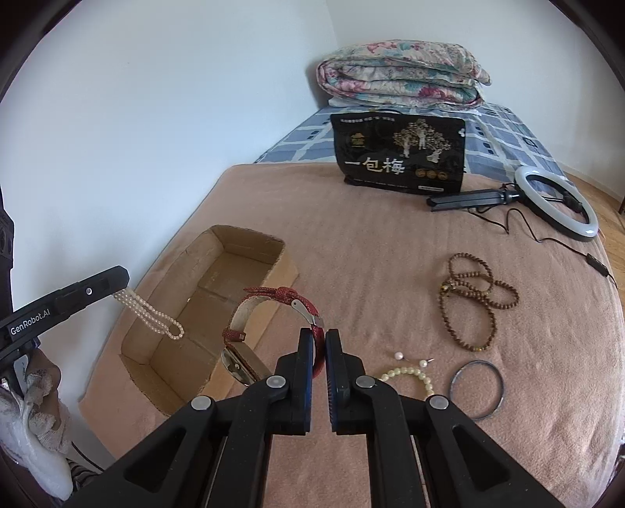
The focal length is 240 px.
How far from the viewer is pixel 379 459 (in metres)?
0.042

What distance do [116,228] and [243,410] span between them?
1.684 ft

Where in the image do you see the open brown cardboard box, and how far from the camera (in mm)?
(250, 238), 345 mm

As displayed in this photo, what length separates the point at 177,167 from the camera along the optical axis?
0.472m

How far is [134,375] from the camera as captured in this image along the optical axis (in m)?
0.228

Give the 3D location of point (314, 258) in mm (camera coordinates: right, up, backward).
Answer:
(-1, 18, -361)

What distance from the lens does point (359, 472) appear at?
0.175 m

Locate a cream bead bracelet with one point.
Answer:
[410, 371]

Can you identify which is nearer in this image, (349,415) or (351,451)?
(349,415)

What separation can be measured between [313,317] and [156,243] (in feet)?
1.697

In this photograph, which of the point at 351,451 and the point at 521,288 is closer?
the point at 351,451

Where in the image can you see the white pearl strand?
(150, 313)

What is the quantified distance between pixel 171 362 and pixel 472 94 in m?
1.268

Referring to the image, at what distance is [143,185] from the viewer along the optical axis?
1.319 ft

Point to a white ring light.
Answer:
[557,201]

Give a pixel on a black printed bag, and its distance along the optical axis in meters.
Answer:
(402, 156), 0.363 meters

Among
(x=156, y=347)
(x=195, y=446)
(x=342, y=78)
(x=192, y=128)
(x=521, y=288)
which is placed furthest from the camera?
(x=342, y=78)

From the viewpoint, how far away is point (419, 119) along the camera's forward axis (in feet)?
0.979

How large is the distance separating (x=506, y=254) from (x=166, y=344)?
548 mm

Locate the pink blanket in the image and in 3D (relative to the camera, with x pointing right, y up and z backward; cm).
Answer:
(391,242), at (11.6, 4.3, -34.8)

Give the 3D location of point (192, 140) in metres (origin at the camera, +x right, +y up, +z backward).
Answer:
(-0.307, 0.328, -0.482)

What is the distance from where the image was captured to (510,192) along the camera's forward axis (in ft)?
1.091

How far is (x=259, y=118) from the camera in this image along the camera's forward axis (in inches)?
26.33
